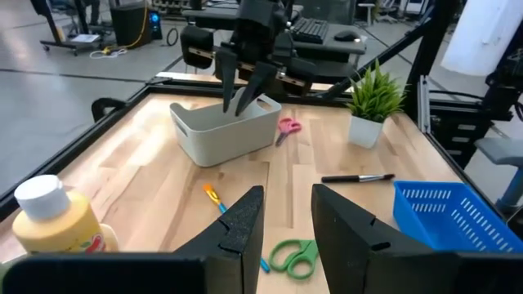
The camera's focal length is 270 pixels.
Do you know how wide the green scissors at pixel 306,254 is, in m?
0.059 m.
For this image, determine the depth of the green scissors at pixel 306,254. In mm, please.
338 mm.
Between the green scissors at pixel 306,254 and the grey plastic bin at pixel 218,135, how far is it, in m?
0.235 m.
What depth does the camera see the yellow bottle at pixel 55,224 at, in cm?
19.3 cm.
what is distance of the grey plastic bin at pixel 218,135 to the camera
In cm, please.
45.2 cm.
